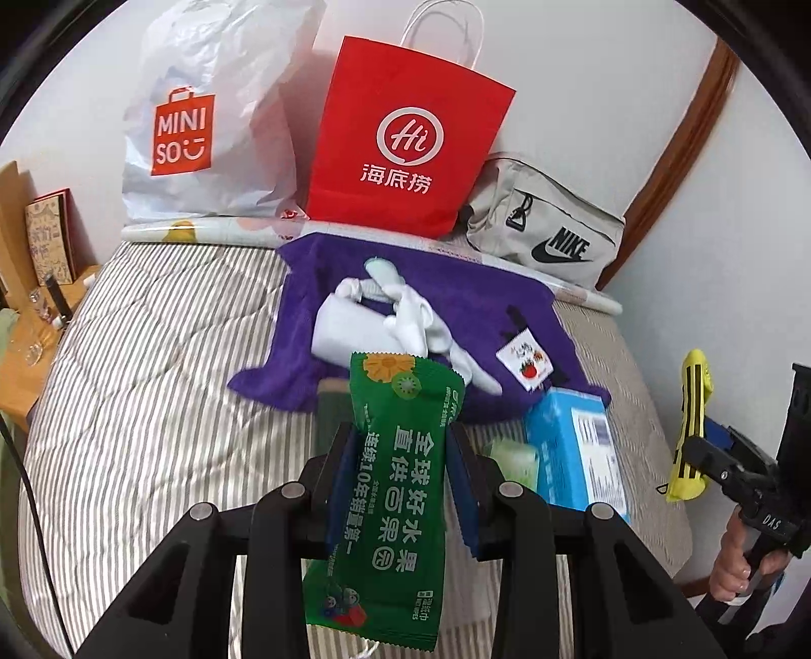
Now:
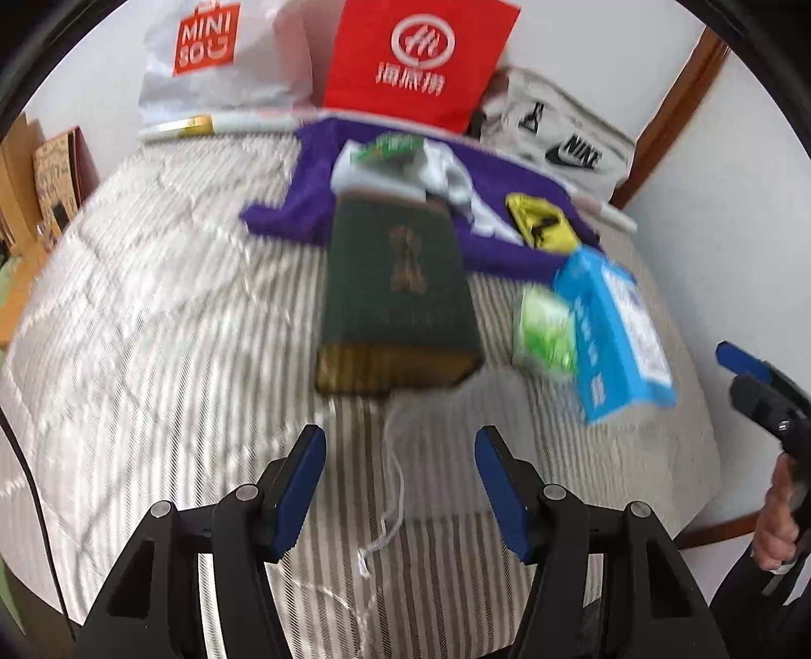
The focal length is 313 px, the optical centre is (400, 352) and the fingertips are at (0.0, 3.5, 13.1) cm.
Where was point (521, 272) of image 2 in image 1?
[494, 417]
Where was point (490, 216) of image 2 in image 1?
[467, 363]
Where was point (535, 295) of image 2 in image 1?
[504, 445]
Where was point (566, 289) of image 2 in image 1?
[536, 428]
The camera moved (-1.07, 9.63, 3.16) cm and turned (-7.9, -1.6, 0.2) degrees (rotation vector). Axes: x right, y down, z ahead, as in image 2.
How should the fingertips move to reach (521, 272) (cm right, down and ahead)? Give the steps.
Match in image 1: (494, 417)
Lens distortion: too large to triangulate
Depth ~ 26.8 cm
Right of the camera ~ 11.2 cm
Down from the camera ~ -7.4 cm
From the fingertips = (right, down, depth) - fingertips = (11.2, -7.4, 26.8) - (0.0, 3.5, 13.1) = (11.2, -10.9, 13.7) cm
Would the fingertips close on that exact spot? no
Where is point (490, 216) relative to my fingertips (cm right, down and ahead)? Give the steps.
Match in image 1: (467, 363)
Lens distortion: too large to triangulate
Depth ~ 26.5 cm
Right of the camera ~ 8.4 cm
Down from the camera ~ -12.8 cm
From the fingertips = (right, down, depth) - fingertips = (8.4, -12.8, 26.5) - (0.0, 3.5, 13.1) = (8.4, -16.3, 13.4) cm
Would the fingertips close on that exact spot? no
